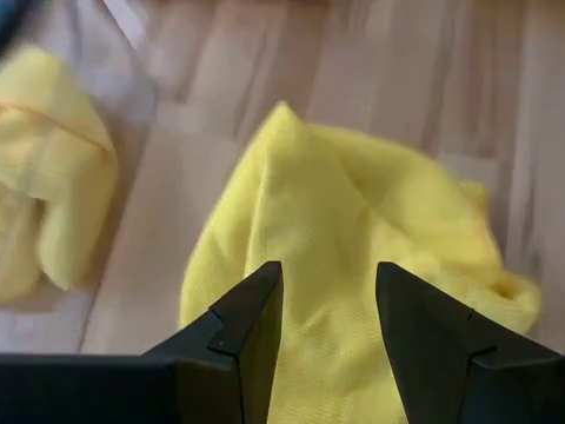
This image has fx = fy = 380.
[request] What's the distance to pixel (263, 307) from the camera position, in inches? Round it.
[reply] 3 inches
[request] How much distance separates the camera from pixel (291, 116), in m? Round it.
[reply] 0.18 metres
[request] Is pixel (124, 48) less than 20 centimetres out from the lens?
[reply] no
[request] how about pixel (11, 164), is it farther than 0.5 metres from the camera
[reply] no
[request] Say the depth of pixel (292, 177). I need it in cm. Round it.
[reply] 18 centimetres
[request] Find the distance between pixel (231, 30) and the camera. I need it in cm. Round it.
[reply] 29 centimetres
